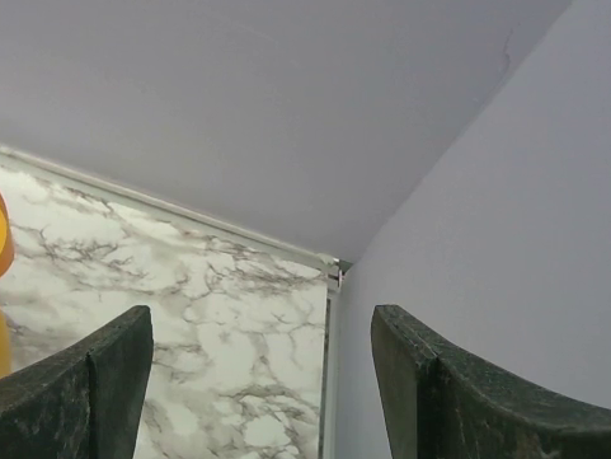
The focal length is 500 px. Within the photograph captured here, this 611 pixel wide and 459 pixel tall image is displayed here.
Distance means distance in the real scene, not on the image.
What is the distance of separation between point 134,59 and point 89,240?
240 mm

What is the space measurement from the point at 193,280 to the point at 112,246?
0.387ft

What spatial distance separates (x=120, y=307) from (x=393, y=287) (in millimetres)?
356

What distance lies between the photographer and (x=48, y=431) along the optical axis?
0.254ft

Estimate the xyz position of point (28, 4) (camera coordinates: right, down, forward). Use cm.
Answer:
(-31.0, -25.1, 55.3)

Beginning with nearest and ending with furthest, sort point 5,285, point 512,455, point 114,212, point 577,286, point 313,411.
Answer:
point 512,455 → point 577,286 → point 5,285 → point 313,411 → point 114,212

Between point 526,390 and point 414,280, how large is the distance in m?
0.555

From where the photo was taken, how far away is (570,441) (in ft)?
0.164

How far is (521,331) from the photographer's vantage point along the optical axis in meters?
0.431

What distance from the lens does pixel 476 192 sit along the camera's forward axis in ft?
1.859

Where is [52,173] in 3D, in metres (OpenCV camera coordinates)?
(-0.359, -0.079, 0.697)

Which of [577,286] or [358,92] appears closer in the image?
[577,286]

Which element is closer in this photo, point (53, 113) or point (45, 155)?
point (53, 113)

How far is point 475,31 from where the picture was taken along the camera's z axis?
21.49 inches

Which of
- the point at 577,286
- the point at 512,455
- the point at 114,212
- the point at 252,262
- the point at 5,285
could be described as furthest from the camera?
the point at 252,262

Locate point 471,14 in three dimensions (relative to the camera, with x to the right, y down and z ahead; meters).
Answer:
(0.173, -0.223, 0.534)

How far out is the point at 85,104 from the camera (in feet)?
2.115

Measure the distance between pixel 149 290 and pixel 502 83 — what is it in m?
0.498

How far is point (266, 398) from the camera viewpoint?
618 millimetres

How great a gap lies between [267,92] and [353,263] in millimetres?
337

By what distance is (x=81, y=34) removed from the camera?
576mm

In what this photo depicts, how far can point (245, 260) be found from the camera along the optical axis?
744 mm

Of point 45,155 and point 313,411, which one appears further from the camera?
point 45,155
